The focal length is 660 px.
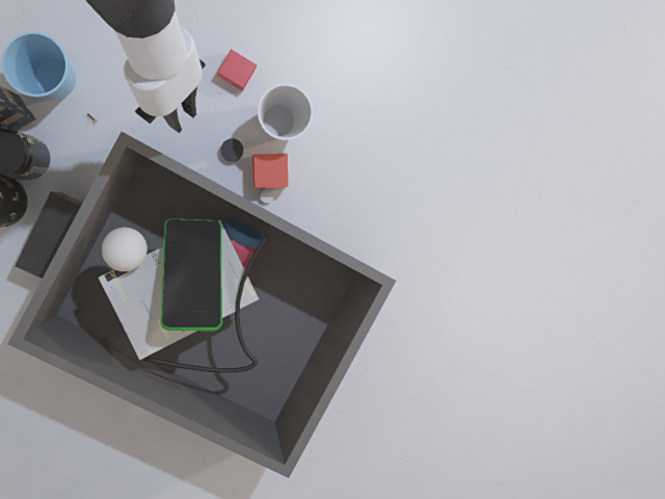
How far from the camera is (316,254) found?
1.02 metres

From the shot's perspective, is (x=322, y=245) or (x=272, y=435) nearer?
(x=322, y=245)

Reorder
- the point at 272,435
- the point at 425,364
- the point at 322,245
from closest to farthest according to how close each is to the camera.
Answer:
1. the point at 322,245
2. the point at 272,435
3. the point at 425,364

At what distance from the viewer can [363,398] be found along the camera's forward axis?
3.469 feet

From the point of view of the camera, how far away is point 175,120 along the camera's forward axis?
72.4 cm

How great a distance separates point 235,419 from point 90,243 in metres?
0.33

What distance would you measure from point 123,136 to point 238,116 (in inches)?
9.01

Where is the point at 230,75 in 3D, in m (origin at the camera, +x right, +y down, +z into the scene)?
(-0.150, -0.254, 0.951)

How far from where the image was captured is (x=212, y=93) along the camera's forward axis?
3.208ft

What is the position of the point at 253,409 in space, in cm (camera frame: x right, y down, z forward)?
(-12.5, 25.1, 102.6)

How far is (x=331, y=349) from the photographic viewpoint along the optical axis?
36.96 inches

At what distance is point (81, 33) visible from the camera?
940 mm

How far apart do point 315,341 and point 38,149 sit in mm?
494

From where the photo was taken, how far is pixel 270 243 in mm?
1009

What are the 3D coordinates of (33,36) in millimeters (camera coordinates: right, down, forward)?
(-391, -278, 841)

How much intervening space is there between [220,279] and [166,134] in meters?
0.27

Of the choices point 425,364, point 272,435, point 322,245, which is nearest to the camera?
point 322,245

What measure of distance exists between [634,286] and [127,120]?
862 mm

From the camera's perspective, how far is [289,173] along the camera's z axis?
39.65 inches

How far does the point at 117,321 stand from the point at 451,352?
0.53 m

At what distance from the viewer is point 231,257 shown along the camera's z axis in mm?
893

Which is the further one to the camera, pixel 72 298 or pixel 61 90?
pixel 72 298
